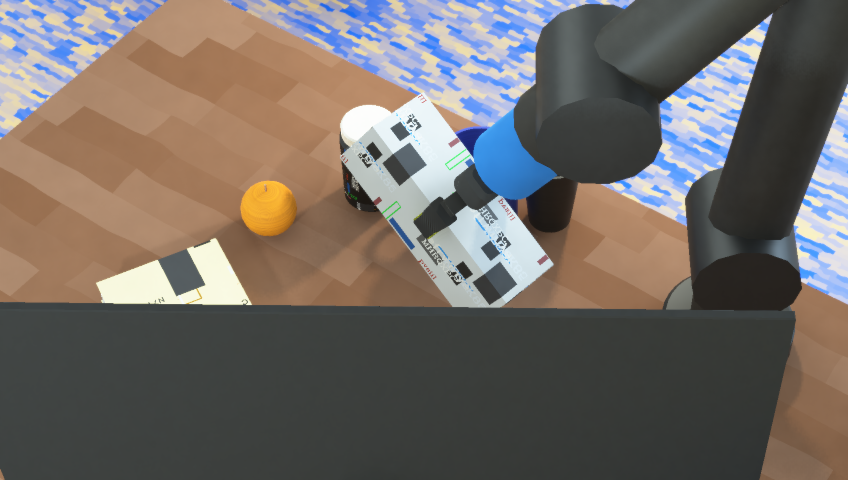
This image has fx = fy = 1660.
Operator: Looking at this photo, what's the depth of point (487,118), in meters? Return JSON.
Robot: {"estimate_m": 3.23}
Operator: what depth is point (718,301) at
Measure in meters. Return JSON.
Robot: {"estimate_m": 1.60}
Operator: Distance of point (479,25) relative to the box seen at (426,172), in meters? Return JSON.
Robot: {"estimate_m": 1.88}
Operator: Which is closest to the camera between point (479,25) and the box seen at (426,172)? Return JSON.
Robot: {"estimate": "box seen at (426,172)"}
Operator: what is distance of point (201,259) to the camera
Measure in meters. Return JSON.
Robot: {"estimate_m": 1.79}
